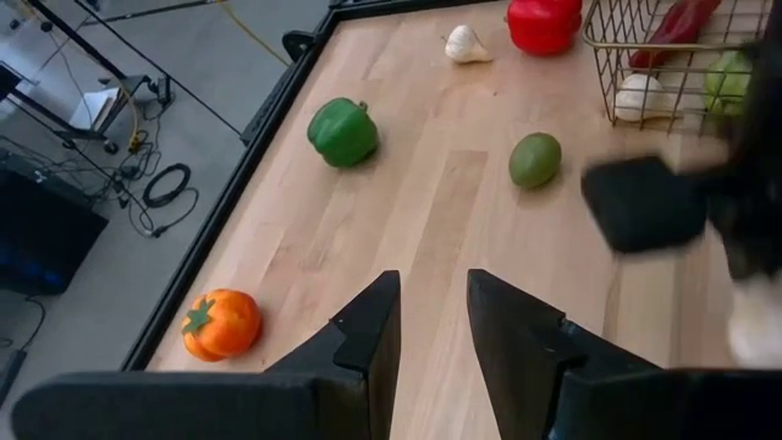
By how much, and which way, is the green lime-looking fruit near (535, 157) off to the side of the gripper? Best guess: 130 millimeters right.
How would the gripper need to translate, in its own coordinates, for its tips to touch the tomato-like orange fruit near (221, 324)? About 191 millimeters left, 184 millimeters down and 254 millimeters forward.
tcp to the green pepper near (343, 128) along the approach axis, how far 399 millimeters from the fingertips.
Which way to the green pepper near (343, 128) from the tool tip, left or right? Left, no doubt.
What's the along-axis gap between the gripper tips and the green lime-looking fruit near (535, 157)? Around 298 millimeters forward.
